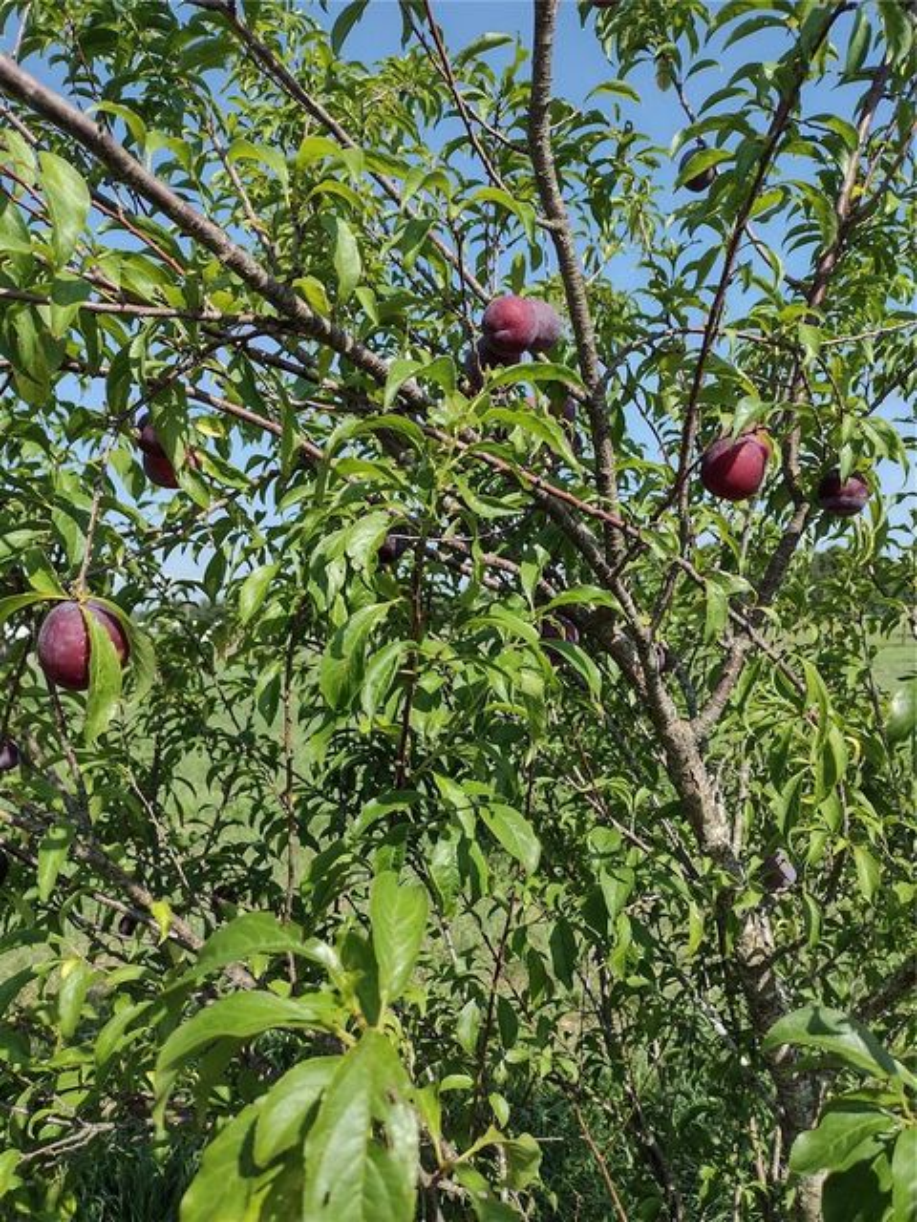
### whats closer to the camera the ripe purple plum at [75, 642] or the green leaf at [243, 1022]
green leaf

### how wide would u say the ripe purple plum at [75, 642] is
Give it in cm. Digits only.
5.0

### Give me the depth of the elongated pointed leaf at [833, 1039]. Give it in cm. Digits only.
64.6

